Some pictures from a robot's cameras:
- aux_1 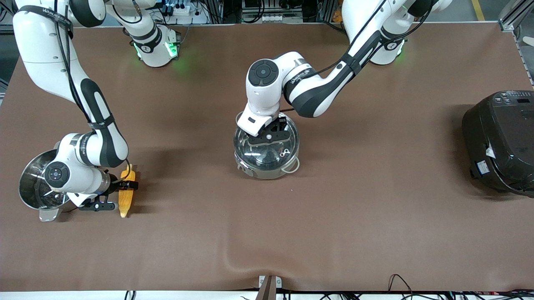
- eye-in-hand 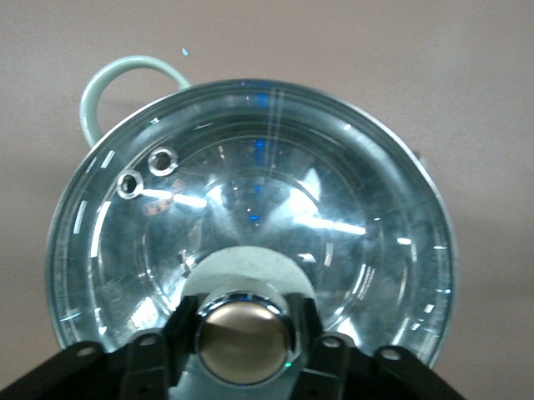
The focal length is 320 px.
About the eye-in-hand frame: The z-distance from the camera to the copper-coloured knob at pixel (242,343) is 0.13 metres.
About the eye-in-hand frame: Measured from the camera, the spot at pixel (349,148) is 0.19 metres away.
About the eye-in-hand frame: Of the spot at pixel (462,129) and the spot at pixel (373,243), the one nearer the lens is the spot at pixel (373,243).
